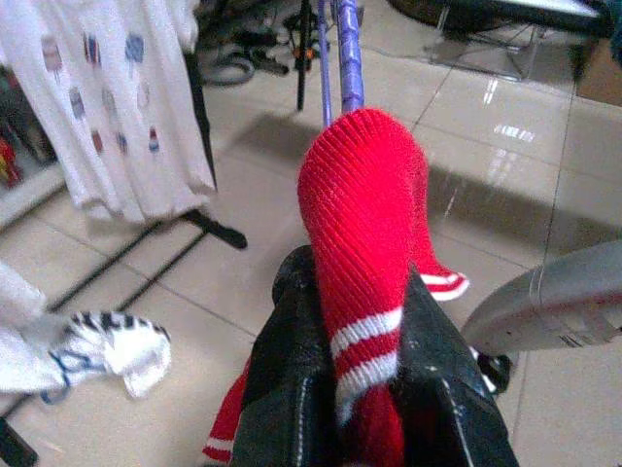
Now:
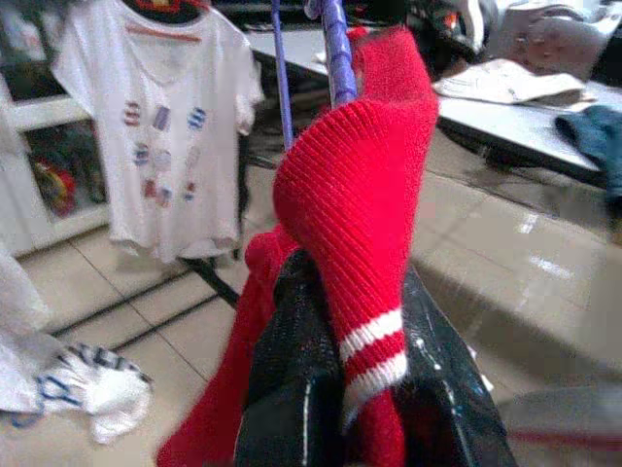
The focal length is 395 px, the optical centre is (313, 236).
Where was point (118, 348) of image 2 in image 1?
[123, 308]
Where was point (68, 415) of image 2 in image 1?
[97, 381]
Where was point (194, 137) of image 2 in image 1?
[137, 73]
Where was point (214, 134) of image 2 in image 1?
[159, 65]
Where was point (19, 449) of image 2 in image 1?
[62, 420]
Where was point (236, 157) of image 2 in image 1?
[188, 84]
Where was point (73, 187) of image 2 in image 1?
[10, 153]
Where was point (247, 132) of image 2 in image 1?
[194, 49]
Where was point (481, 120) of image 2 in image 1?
out of view
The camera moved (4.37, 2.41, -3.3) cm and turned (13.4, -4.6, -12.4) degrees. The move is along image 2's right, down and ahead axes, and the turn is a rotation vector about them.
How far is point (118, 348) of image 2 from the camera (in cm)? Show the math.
In image 1: (123, 308)
Lens distortion: small
Corrected for the turn = (123, 308) rotated by (-13.4, 4.6, 12.4) degrees = (130, 362)
Shift in y = 362 − 348 = 14 px
Pixels from centre = 362 − 236 = 126 px
Depth = (focal length × move down − pixels from centre × move ahead) ÷ shift = (395 × 2.41 − 126 × (-3.3)) ÷ 14 = (951.95 − (-415.8)) ÷ 14 = 1367.75 ÷ 14 = 97.7 cm
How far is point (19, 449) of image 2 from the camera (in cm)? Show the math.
In image 1: (62, 420)
Lens distortion: small
Corrected for the turn = (62, 420) rotated by (-13.4, 4.6, 12.4) degrees = (30, 470)
Shift in y = 470 − 449 = 21 px
Pixels from centre = 470 − 236 = 234 px
Depth = (focal length × move down − pixels from centre × move ahead) ÷ shift = (395 × 2.41 − 234 × (-3.3)) ÷ 21 = (951.95 − (-772.2)) ÷ 21 = 1724.15 ÷ 21 = 82.1 cm
